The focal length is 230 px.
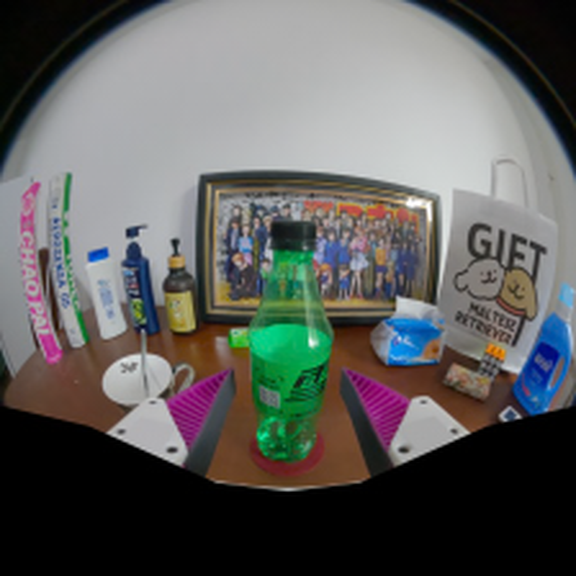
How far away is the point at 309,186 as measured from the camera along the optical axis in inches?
18.61

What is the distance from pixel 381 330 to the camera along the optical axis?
398 mm

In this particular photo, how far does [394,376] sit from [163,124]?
2.759 feet

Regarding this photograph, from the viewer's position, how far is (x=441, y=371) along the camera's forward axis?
1.113ft

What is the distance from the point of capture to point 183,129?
0.452 meters

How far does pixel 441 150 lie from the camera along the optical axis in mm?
484

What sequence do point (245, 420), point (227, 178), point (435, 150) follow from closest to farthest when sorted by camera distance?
1. point (245, 420)
2. point (227, 178)
3. point (435, 150)

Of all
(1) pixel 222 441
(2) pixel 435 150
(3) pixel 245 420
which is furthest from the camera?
(2) pixel 435 150

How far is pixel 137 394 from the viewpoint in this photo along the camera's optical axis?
213mm

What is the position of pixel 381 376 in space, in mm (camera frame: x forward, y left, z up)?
(348, -164, -157)

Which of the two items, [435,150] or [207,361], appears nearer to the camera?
[207,361]

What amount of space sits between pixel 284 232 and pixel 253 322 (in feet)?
0.231

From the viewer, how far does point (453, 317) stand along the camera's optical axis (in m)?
0.401

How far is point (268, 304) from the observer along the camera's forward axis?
0.151 meters

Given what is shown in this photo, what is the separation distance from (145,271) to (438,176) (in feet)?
2.728

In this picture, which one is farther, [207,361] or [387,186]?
[387,186]

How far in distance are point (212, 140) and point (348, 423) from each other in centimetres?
66.9

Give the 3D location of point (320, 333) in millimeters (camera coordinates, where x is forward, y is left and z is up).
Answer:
(150, -22, -31)

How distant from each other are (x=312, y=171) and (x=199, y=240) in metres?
0.323

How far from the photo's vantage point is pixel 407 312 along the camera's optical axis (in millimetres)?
368

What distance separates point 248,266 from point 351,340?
0.282 metres

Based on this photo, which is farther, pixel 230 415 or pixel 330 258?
pixel 330 258

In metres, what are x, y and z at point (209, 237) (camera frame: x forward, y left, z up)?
(0.480, 0.178, 0.112)
